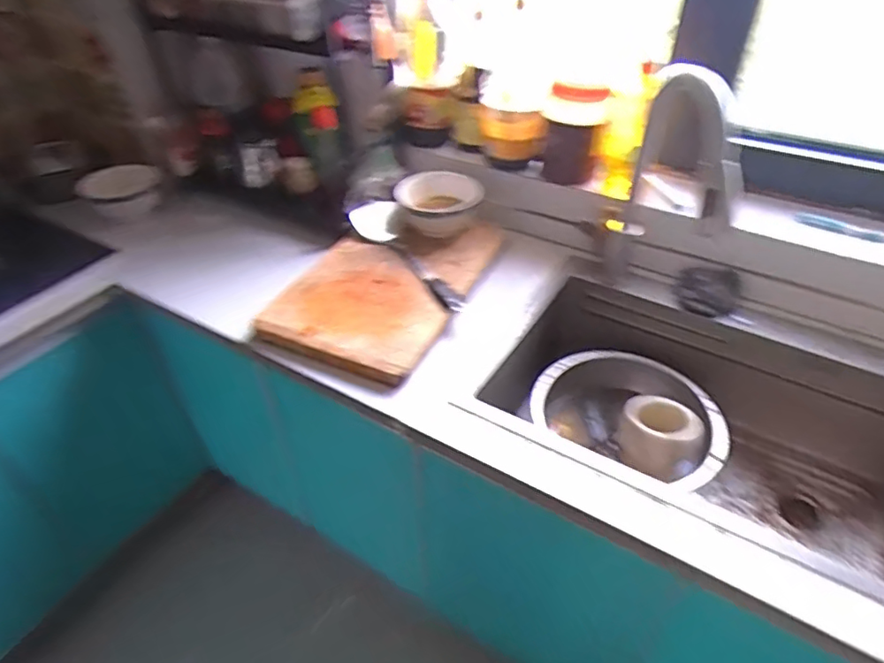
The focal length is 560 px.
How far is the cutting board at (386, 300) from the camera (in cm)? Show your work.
Edge pixels: (254, 331), (502, 234)
Real size ~ 46.8 cm
Size in pixels = sqrt((502 - 254)**2 + (331 - 234)**2) = 266 px
Distance = focal length * real size / size in pixels = 560 * 46.8 / 266 = 98.5 cm
